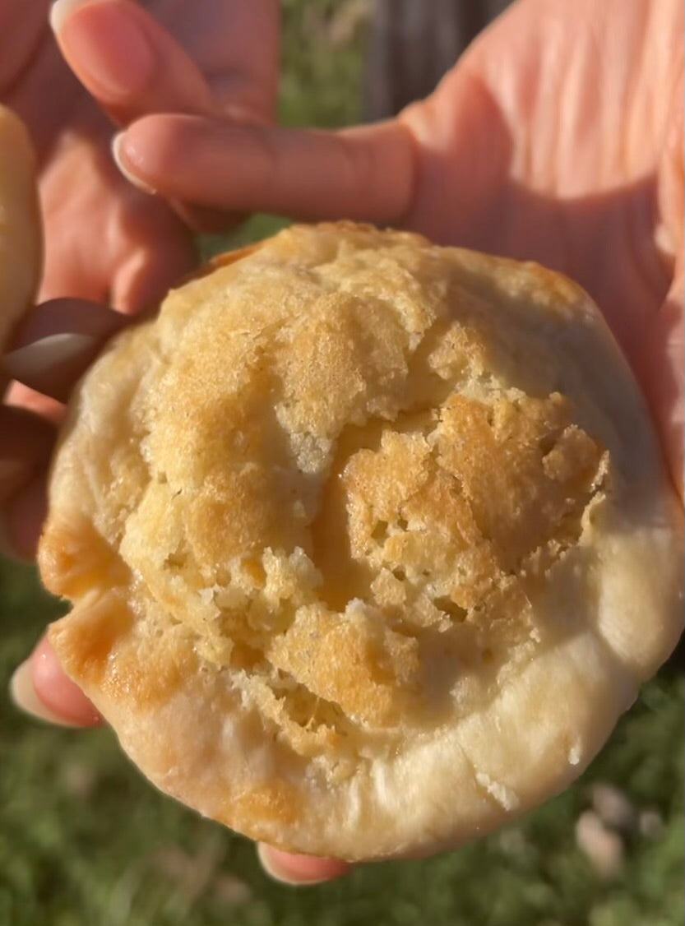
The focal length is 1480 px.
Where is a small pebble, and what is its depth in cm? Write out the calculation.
Pixel: (599, 844)
Edge pixels: (581, 813), (617, 874)
Apparent size = √((617 - 581)² + (874 - 813)²) = 71 px
Actual size ≈ 3.8 cm
Distance from the camera = focal length · actual size / apparent size = 1480 · 3.8 / 71 = 79.2 cm
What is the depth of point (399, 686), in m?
0.521
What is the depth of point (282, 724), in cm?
53.2
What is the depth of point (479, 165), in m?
0.764
